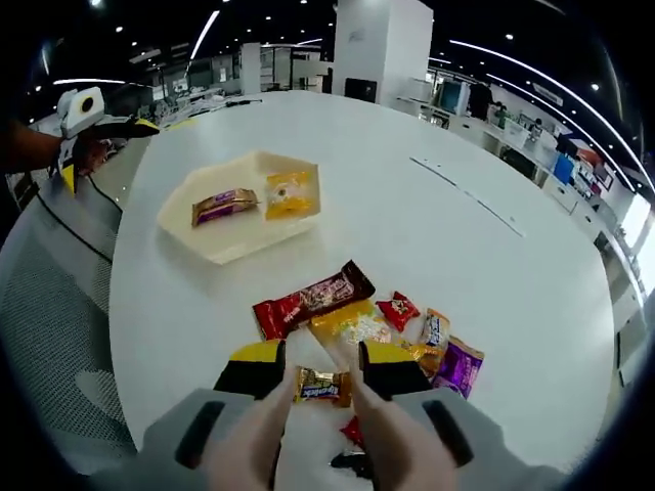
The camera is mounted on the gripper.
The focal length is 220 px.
the point at (285, 132) further than 200 millimetres from cam Yes
How far back from the lens is the point at (169, 337)? Answer in mm. No need to be exact. Around 139 millimetres
Please tell me the depth of the point at (251, 205) as seen from the camera. Answer in mm. No need to be exact. Around 247 millimetres
Which lies at a shorter distance from the camera: the point at (362, 328) or the point at (306, 275)? The point at (362, 328)
